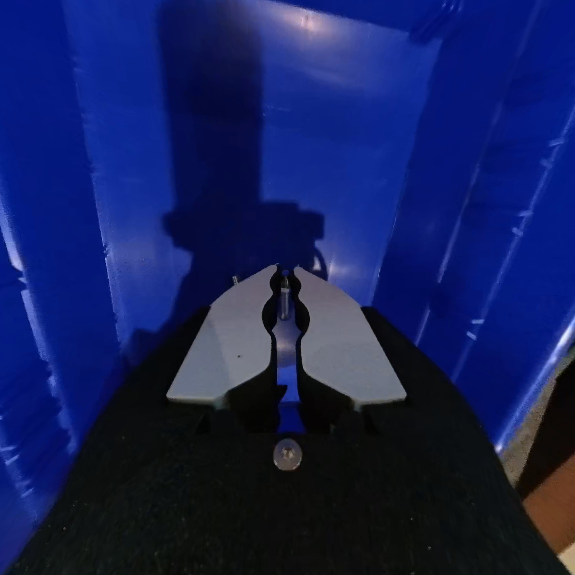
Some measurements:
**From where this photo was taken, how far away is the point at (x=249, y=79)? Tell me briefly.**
Approximately 12.6 cm.

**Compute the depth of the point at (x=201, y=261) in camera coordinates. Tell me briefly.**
I'd say 16.0 cm.

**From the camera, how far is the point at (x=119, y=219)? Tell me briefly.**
About 14.4 cm from the camera.

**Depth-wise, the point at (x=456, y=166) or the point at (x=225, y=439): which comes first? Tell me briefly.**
Should be the point at (x=225, y=439).

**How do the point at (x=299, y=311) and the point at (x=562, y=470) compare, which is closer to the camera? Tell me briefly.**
The point at (x=299, y=311) is closer to the camera.

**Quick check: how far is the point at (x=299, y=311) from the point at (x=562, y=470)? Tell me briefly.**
That's roughly 27.4 cm.

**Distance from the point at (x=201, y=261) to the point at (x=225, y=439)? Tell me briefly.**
About 12.8 cm, straight-line.

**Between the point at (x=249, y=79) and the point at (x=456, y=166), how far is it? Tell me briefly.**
The distance is about 11.6 cm.

